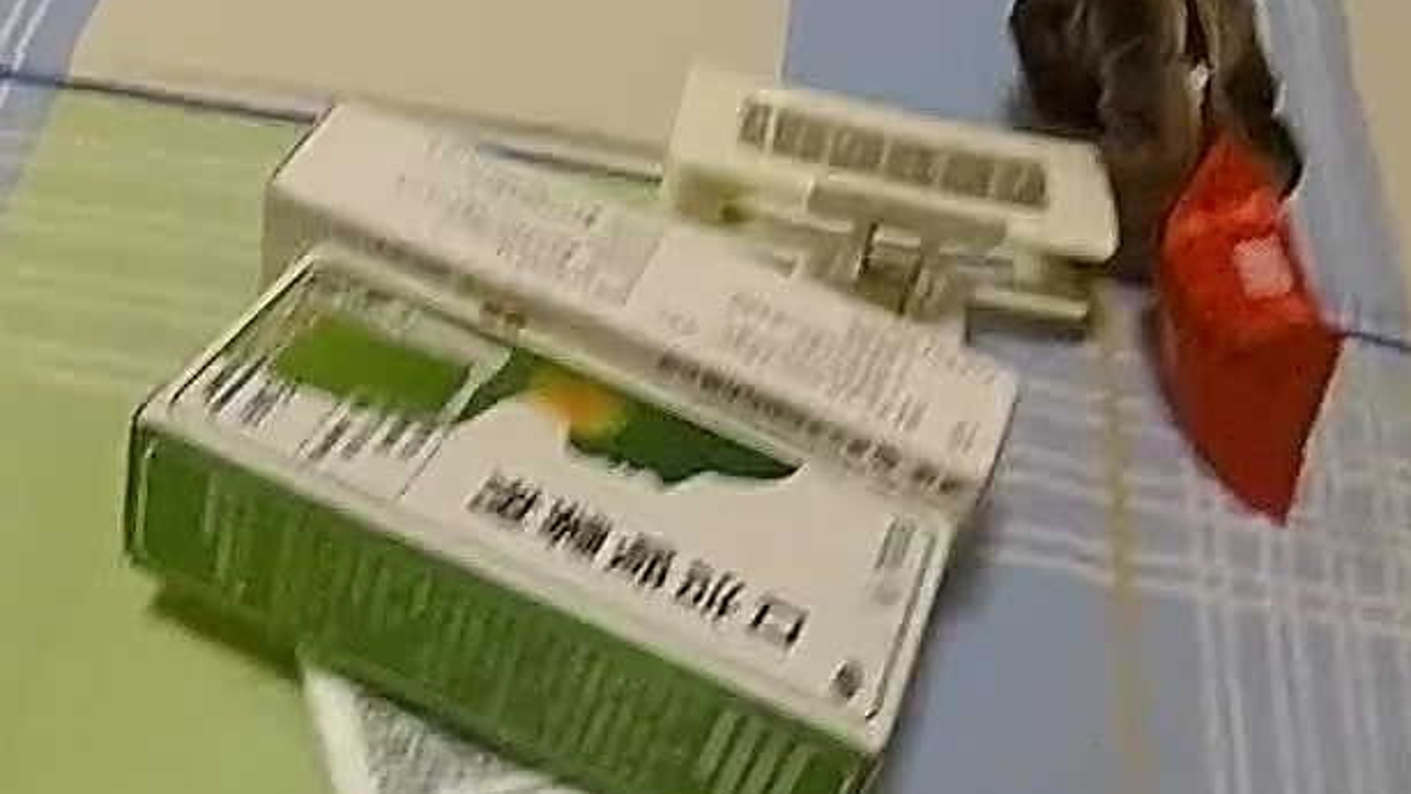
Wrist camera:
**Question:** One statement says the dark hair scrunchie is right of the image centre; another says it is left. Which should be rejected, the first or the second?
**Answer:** the second

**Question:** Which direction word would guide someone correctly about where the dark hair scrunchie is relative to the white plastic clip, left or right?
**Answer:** right

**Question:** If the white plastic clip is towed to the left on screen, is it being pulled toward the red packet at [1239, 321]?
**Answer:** no

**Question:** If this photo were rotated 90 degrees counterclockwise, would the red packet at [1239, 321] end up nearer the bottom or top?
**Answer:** top

